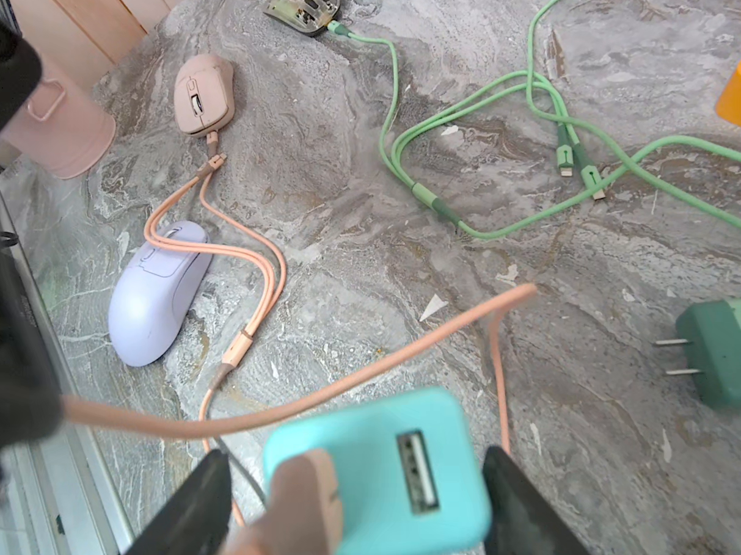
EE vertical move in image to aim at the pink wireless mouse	up
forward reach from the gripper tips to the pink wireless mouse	35.6 cm
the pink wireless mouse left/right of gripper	left
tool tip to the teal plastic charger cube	2.7 cm
